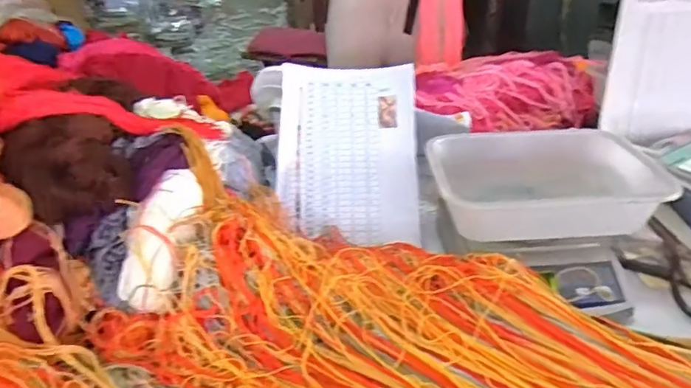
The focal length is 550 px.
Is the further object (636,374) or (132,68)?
(132,68)

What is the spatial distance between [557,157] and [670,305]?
244mm

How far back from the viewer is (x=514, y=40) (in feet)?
8.209

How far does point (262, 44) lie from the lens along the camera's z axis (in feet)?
6.914

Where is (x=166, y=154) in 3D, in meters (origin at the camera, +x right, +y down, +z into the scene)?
(-0.201, -0.044, 0.612)

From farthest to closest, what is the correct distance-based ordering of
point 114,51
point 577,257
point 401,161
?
point 114,51 > point 401,161 > point 577,257

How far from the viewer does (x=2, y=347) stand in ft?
1.738

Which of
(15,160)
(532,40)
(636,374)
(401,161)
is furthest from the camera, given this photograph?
(532,40)

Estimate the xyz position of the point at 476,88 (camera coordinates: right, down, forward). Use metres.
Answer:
(0.254, -0.204, 1.059)

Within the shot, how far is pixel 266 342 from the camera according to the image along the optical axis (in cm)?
57.0

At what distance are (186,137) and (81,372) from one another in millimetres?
265

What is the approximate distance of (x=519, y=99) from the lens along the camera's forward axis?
3.369 feet

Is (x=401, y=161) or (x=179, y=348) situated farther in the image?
(x=401, y=161)

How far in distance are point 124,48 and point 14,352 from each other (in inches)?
25.14

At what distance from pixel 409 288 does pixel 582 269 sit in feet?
0.697

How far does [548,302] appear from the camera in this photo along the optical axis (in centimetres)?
59.9

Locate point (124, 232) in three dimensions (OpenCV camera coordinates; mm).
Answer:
(-241, 42, 595)

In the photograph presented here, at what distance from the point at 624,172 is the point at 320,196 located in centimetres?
41.5

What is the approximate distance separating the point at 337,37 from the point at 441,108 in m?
0.612

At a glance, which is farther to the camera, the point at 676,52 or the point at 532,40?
the point at 532,40

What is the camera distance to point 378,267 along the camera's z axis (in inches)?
25.23

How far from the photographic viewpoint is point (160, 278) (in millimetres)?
569

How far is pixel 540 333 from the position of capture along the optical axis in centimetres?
57.6
